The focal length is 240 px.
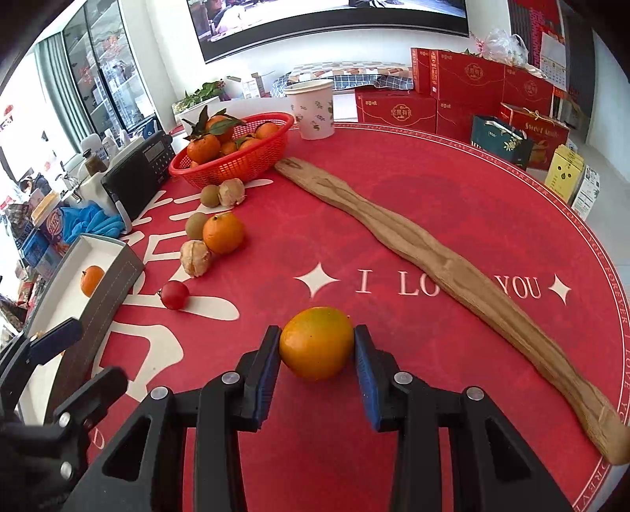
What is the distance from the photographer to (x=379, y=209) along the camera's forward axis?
18.3cm

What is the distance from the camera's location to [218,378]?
7.5 cm

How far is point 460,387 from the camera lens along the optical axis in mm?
102

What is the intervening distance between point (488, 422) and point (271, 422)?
0.103 metres

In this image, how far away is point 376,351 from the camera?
96 millimetres

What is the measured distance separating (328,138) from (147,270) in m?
0.290

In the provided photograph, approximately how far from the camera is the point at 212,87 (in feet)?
4.255

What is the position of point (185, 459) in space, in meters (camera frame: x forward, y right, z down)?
(0.095, -0.078, 0.112)

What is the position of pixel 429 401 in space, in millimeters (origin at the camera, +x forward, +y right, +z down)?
(64, 36, 42)

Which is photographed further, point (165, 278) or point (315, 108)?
point (315, 108)

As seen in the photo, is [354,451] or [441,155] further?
[441,155]

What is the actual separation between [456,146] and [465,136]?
1.080 metres

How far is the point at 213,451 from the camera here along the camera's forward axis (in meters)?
0.045

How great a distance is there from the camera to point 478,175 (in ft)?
0.697

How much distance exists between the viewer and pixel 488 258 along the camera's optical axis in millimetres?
147

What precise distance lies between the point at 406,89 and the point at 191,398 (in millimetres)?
1575

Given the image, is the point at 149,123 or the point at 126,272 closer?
the point at 126,272
